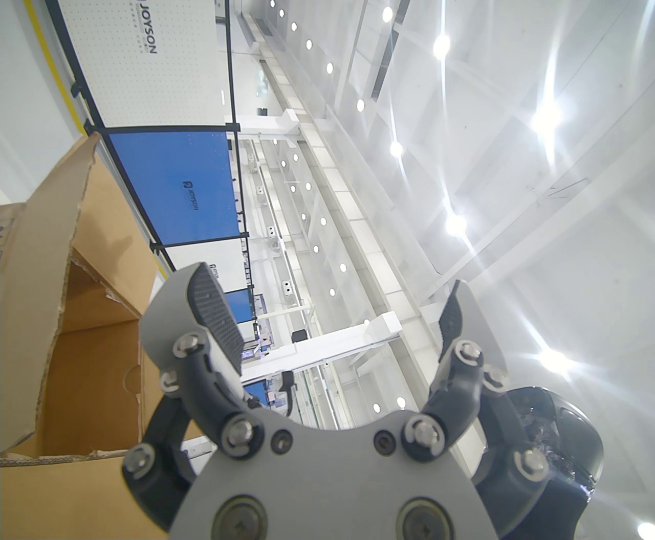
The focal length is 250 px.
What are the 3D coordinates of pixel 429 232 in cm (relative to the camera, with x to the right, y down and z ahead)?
(204.3, -79.8, 523.2)

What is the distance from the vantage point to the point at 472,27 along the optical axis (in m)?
3.540

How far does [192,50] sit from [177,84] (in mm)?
273

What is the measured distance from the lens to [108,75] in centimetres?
155.9

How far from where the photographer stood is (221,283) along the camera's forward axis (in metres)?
3.871

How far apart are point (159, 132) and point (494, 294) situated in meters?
5.097

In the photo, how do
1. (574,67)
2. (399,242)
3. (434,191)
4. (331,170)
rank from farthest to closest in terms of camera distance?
(331,170)
(399,242)
(434,191)
(574,67)

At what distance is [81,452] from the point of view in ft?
1.087

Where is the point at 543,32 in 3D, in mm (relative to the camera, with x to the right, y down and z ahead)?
(2778, -3160, 2785)

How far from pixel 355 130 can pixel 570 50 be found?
462.3cm

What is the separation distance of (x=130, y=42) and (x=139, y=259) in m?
2.089

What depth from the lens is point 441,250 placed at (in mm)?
5056

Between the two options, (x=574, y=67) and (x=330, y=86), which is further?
(x=330, y=86)

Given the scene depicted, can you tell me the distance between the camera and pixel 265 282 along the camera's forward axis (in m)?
7.036

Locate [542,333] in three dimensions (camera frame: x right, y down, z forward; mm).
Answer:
(3220, 983, 3641)

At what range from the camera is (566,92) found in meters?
2.838

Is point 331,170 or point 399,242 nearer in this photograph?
point 399,242

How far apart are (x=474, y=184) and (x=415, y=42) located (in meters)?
2.993

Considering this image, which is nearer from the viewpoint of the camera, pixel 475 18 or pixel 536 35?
pixel 536 35

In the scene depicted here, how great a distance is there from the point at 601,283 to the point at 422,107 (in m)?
4.211

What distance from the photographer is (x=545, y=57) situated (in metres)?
2.892

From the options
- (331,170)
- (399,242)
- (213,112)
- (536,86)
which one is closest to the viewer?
(213,112)

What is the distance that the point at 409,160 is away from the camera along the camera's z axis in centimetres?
524.1
